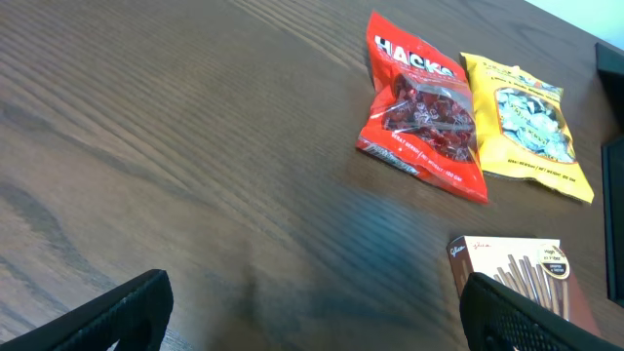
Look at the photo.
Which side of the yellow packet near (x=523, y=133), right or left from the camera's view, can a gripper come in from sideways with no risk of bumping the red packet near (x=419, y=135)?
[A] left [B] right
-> [B]
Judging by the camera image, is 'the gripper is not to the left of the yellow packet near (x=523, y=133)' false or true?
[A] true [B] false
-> [B]
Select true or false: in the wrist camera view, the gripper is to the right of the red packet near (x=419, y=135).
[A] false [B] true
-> [A]
